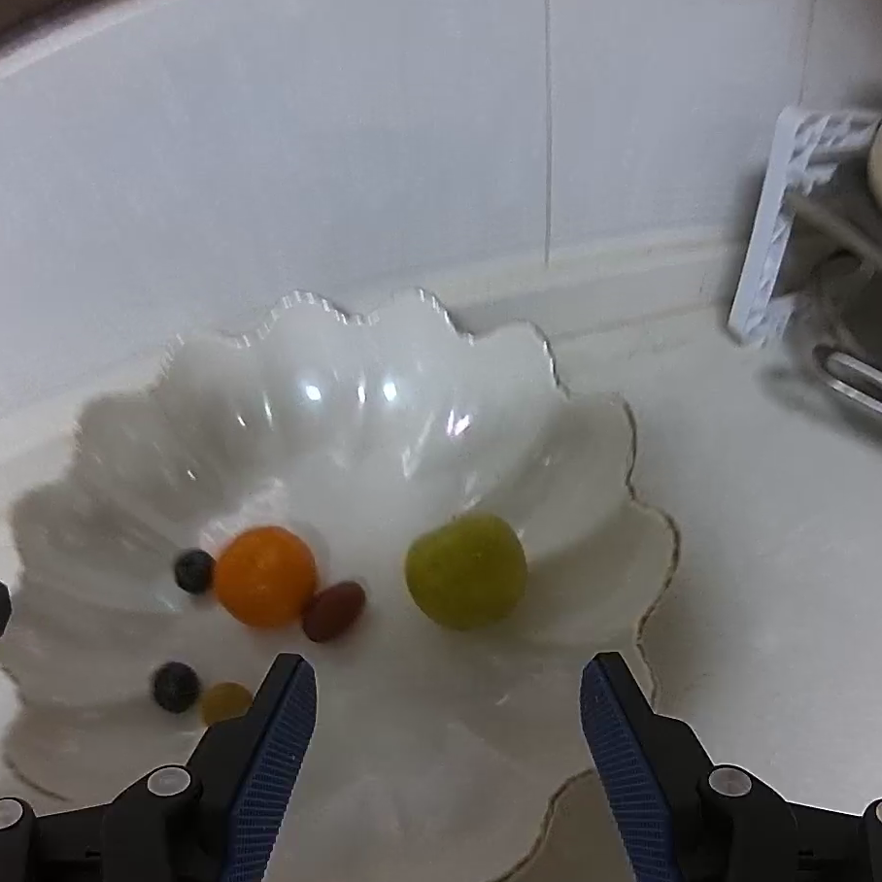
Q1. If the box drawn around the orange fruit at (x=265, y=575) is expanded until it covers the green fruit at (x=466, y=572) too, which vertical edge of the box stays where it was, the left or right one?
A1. left

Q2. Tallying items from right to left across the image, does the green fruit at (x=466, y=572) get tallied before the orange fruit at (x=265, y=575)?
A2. yes

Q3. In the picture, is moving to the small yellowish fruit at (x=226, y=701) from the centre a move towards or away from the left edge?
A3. towards

